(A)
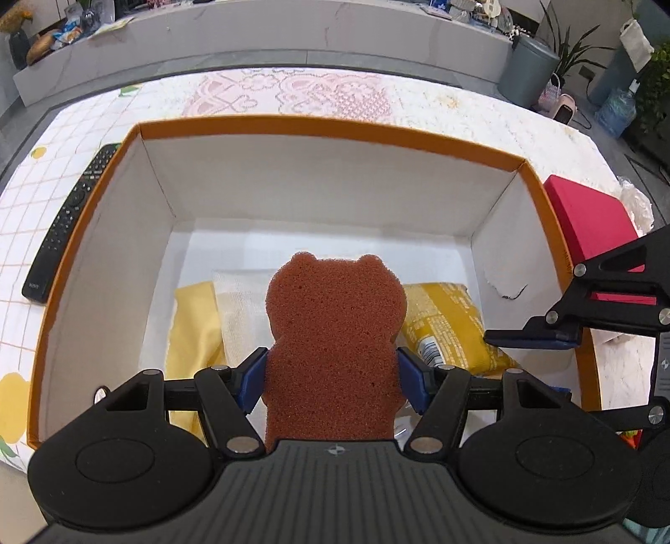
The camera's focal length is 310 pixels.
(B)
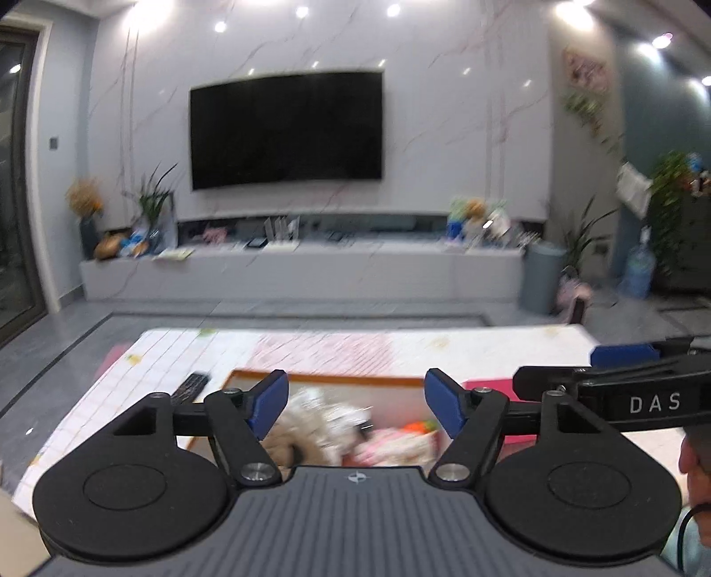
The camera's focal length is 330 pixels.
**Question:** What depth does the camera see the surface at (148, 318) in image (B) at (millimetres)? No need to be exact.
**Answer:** About 1673mm.

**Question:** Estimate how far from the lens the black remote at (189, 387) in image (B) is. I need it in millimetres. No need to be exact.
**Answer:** About 528mm.

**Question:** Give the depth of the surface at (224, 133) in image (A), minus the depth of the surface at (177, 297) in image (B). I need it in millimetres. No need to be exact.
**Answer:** -1718mm.

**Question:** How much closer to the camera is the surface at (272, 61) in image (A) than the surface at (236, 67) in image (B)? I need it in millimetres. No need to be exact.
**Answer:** 408mm.

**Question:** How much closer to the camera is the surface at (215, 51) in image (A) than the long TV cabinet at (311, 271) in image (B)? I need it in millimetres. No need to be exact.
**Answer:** 668mm.

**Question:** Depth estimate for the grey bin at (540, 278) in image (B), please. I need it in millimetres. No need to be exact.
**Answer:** About 1651mm.

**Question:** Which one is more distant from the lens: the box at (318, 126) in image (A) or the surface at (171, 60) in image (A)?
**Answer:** The surface at (171, 60) in image (A).

